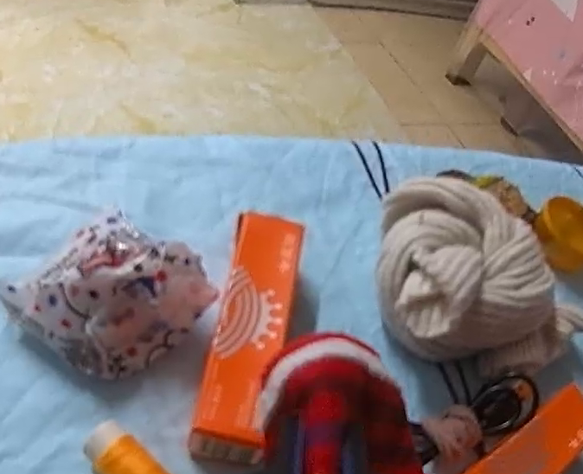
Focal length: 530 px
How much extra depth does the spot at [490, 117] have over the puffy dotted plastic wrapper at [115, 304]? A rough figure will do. Approximately 165cm
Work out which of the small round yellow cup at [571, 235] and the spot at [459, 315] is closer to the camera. The spot at [459, 315]
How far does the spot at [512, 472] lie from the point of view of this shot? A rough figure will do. Approximately 16cm
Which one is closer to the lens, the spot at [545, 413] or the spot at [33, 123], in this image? The spot at [545, 413]
